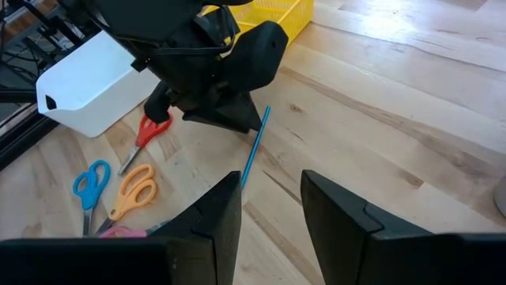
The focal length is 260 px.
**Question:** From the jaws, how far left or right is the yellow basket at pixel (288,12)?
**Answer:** Should be 3.8 cm right.

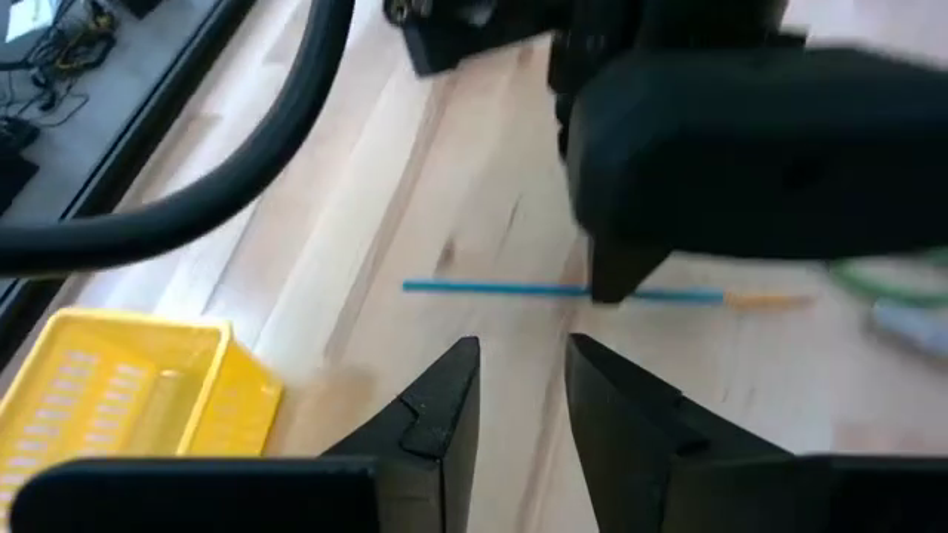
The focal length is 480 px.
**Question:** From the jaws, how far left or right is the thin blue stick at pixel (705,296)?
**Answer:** Should be 8.6 cm right.

